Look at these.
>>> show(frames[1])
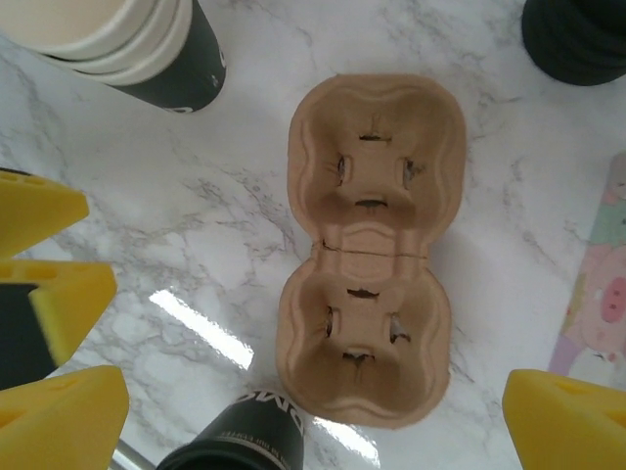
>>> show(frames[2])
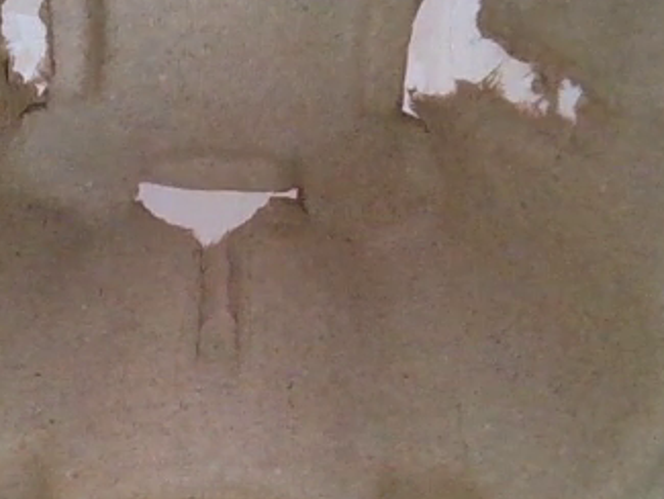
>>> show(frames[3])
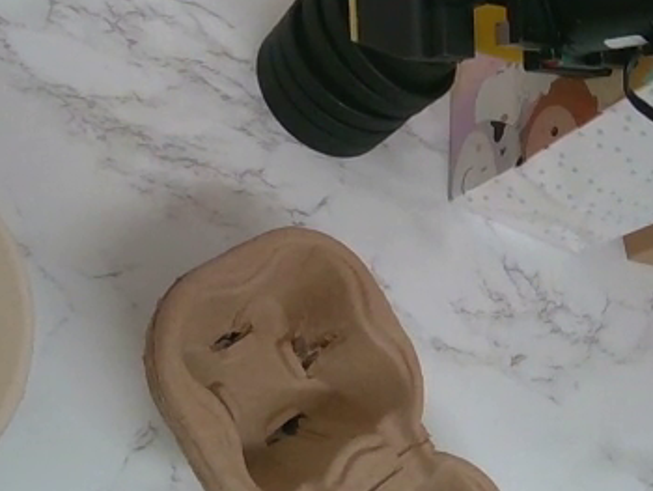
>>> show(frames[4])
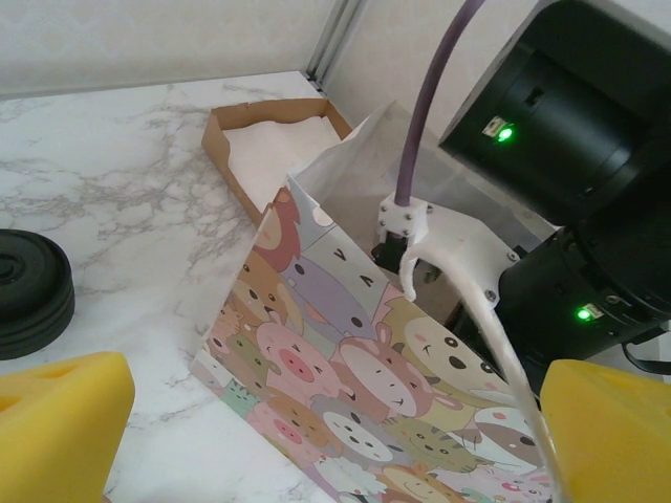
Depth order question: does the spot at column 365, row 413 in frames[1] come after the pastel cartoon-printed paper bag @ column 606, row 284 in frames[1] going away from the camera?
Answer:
No
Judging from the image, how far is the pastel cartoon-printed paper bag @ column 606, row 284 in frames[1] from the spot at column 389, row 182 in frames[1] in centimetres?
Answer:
Estimated: 17.1 centimetres.
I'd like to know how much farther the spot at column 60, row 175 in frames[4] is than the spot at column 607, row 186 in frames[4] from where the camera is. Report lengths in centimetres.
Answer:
I'd say 28.1 centimetres.
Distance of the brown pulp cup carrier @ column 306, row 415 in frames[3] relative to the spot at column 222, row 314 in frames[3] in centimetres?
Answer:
That's roughly 6.5 centimetres.
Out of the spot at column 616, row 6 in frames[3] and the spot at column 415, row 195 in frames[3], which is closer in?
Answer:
Looks like the spot at column 616, row 6 in frames[3].
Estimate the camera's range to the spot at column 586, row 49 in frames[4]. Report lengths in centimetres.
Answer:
About 12.7 centimetres from the camera.
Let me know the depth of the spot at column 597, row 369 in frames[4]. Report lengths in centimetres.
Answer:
The camera is 8.3 centimetres from the spot at column 597, row 369 in frames[4].
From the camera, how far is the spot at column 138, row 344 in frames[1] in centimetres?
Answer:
Around 31.3 centimetres.
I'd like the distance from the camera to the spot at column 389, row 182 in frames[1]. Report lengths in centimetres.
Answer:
26.9 centimetres.
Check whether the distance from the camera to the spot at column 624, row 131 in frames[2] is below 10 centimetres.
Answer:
Yes
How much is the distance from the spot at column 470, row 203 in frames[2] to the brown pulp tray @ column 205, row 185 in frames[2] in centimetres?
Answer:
Around 3.6 centimetres.
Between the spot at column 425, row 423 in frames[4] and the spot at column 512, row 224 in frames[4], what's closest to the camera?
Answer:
The spot at column 425, row 423 in frames[4] is nearer.
